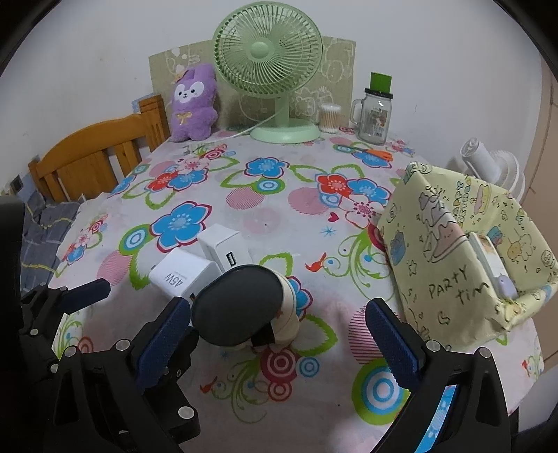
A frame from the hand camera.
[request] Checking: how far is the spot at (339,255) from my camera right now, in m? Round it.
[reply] 0.22 m
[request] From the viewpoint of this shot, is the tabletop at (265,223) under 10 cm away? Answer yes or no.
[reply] no
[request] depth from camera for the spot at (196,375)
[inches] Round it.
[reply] 5 in
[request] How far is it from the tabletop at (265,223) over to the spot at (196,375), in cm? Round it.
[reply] 18 cm
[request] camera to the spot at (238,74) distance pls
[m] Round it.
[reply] 0.32 m
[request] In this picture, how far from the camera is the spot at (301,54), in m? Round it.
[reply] 0.27 m
